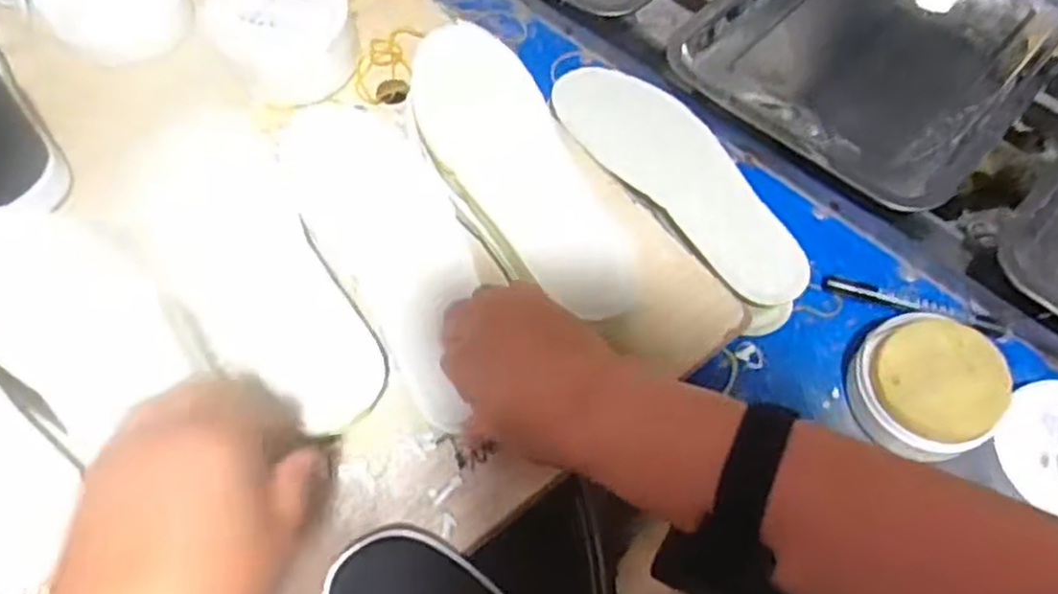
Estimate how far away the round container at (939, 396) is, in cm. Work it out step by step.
Opposite edges: (845, 387), (1013, 387)
Physical size: about 12.2 cm
Size in pixels = 1013 - 845 = 168 px
Focal length: about 760 px
Distance = focal length * physical size / size in pixels = 760 * 12.2 / 168 = 55.2 cm
